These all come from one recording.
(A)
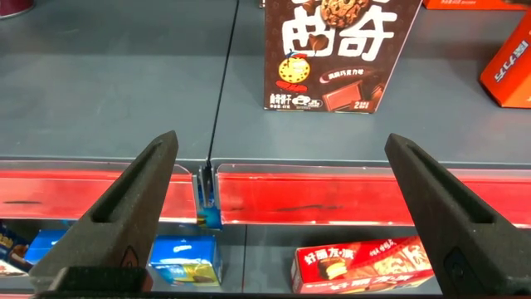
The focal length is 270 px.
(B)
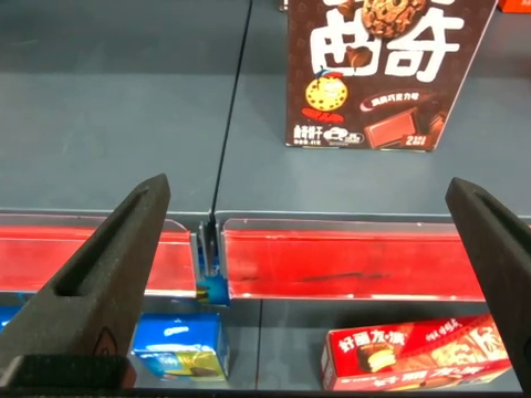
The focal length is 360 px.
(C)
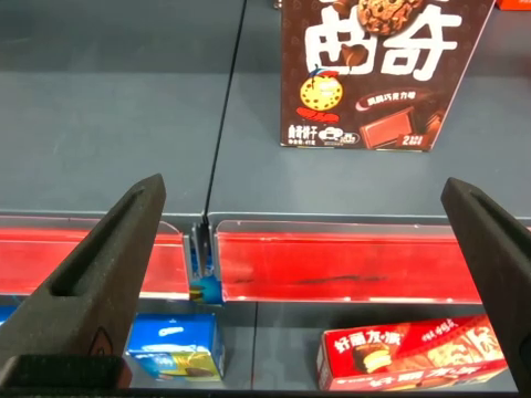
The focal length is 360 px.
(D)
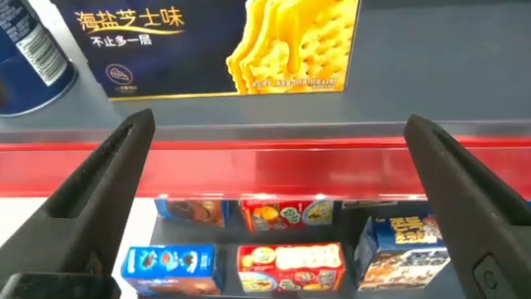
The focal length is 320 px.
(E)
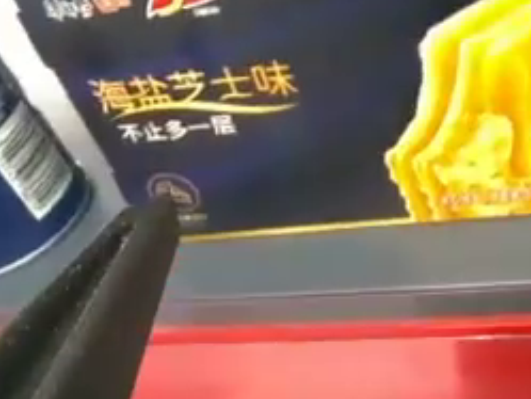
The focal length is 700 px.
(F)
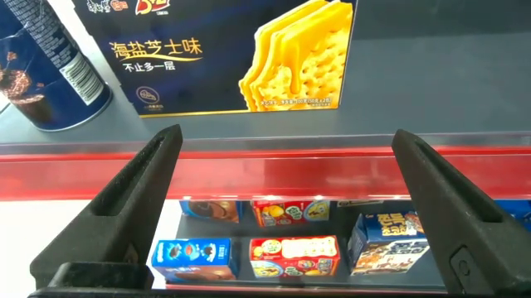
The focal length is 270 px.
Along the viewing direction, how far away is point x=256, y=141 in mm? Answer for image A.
227
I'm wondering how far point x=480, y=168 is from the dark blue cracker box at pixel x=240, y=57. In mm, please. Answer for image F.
188
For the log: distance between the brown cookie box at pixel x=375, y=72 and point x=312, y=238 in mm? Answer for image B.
105
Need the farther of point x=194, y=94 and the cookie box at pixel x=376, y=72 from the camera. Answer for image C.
point x=194, y=94
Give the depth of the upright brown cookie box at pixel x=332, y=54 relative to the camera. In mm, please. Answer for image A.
212
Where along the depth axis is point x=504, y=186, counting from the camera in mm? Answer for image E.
203
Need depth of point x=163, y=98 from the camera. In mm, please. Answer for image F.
213
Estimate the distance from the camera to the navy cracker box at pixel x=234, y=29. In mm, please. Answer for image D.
175
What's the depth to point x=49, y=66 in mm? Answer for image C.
300
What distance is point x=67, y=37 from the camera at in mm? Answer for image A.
311
